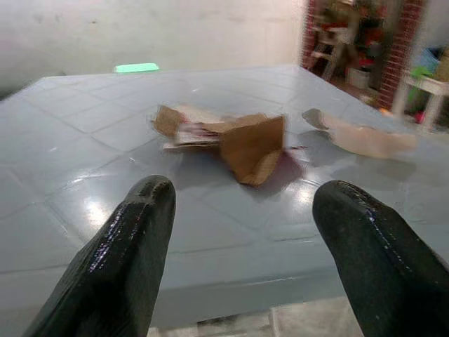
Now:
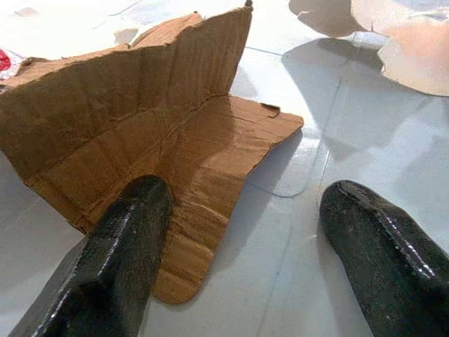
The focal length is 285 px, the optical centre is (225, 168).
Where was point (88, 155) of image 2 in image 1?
[239, 146]
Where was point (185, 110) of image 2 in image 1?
[261, 143]
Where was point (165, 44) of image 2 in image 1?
[264, 121]
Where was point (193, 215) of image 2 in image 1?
[266, 169]
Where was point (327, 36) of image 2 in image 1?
[317, 129]
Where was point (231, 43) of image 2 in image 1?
[280, 125]
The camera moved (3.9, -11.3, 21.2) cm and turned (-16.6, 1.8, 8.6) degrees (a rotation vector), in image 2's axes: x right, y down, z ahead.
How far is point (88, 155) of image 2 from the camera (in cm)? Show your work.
Match in image 1: (239, 146)
Lens distortion: small
With the camera's turn undone = (239, 146) rotated by (16.6, -1.8, -8.6) degrees = (220, 58)
Parallax in x = 220 − 88 = 132 px
Pixels from centre = 220 − 225 = -5 px
Depth = (focal length × move right − pixels from centre × move ahead) ÷ parallax = (285 × 3.9 − (-5) × 21.2) ÷ 132 = (1111.5 − (-106)) ÷ 132 = 1217.5 ÷ 132 = 9.2 cm
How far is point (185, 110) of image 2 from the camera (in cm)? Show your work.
Match in image 1: (261, 143)
Lens distortion: small
With the camera's turn undone = (261, 143) rotated by (16.6, -1.8, -8.6) degrees = (243, 51)
Parallax in y = 51 − 110 = -59 px
Pixels from centre = 51 − 168 = -117 px
Depth = (focal length × move down − pixels from centre × move ahead) ÷ parallax = (285 × (-11.3) − (-117) × 21.2) ÷ (-59) = (-3220.5 − (-2480.4)) ÷ (-59) = -740.1 ÷ (-59) = 12.5 cm
